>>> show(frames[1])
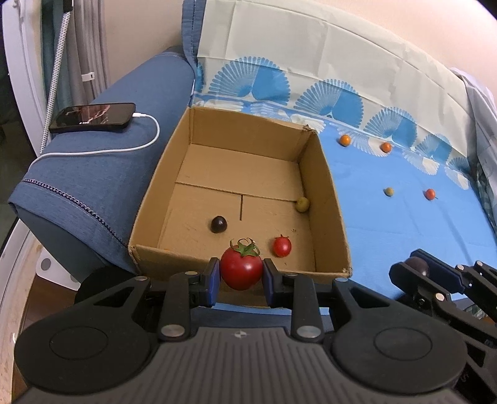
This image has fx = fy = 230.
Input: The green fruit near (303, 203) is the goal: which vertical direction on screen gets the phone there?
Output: down
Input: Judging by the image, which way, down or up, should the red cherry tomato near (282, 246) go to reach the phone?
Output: up
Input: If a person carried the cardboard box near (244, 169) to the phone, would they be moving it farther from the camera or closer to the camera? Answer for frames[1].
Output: closer
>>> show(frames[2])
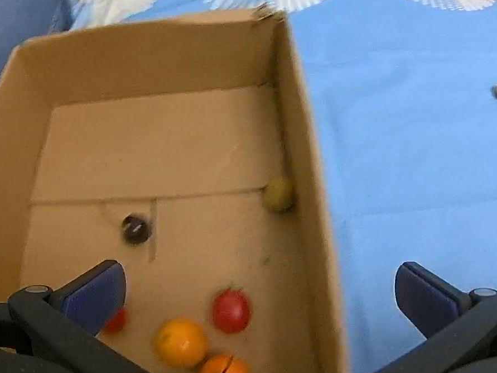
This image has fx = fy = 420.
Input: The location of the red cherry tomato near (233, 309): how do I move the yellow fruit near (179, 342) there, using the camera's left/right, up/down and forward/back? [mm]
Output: 37 mm to the right, 20 mm up, 20 mm forward
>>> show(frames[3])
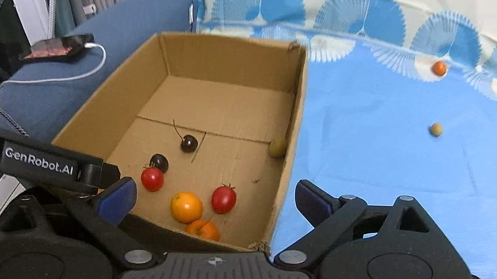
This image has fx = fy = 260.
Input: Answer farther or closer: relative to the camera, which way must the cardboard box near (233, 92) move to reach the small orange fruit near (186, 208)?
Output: closer
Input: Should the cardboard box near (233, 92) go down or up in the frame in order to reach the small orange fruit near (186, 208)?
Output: down
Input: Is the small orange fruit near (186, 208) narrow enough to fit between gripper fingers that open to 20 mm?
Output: no
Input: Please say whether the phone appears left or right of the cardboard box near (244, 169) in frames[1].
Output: left
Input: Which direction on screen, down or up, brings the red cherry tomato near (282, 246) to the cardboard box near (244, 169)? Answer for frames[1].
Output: up
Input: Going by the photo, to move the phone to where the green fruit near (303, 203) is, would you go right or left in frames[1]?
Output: right
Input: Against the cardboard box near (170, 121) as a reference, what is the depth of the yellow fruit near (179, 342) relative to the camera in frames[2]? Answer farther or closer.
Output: closer
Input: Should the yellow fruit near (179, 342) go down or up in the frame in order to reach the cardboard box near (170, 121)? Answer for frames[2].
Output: up
